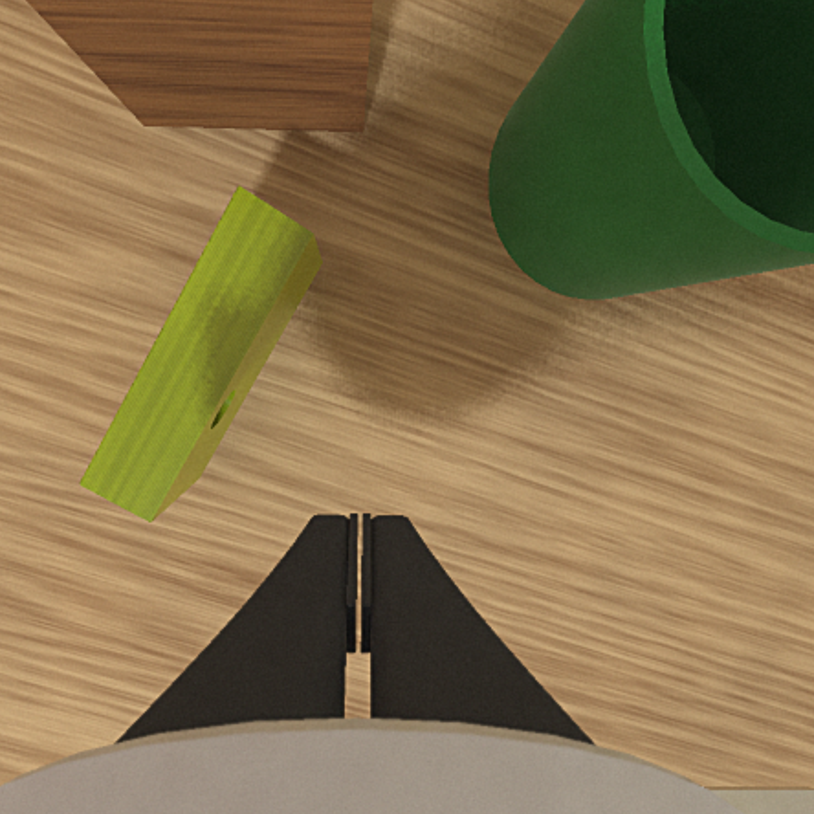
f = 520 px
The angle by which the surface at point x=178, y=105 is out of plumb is 0 deg.
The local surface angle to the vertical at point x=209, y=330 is 90 deg.
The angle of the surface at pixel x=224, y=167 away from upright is 90 deg.
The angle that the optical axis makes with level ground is 81 deg.
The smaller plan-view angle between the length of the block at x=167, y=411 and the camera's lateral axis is 58 deg.
